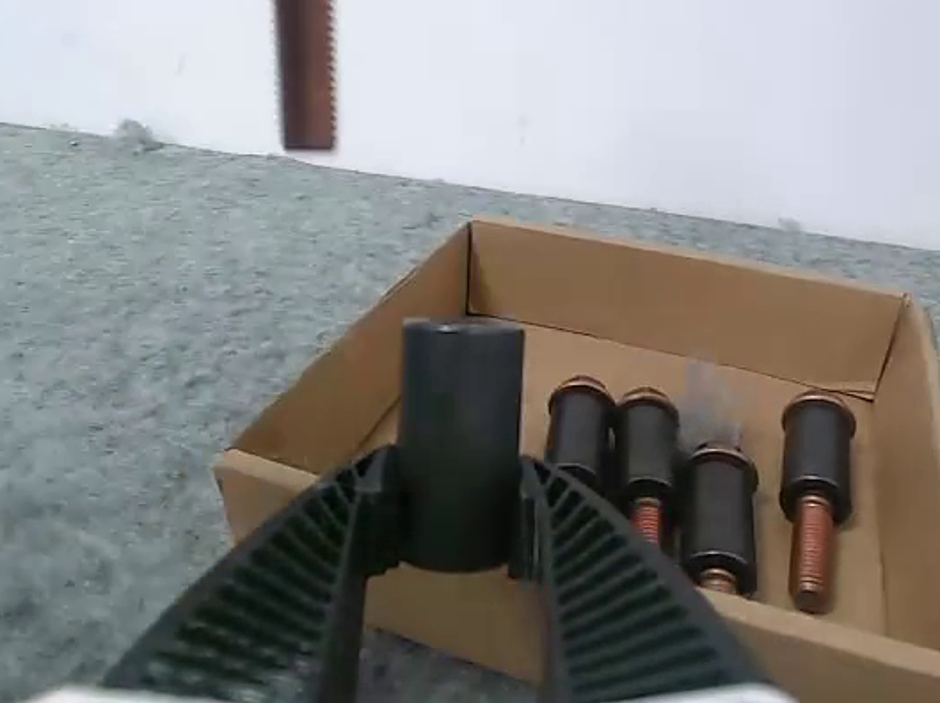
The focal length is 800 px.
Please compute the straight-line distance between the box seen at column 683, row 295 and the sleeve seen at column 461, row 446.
Straight-line distance, the box to the sleeve: 18.0 cm.
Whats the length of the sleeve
The estimate for the length of the sleeve is 3.7 cm.
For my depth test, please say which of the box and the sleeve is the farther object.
Looking at the box and the sleeve, the one further back is the box.
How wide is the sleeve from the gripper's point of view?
Side to side, the width of the sleeve is about 1.8 cm.
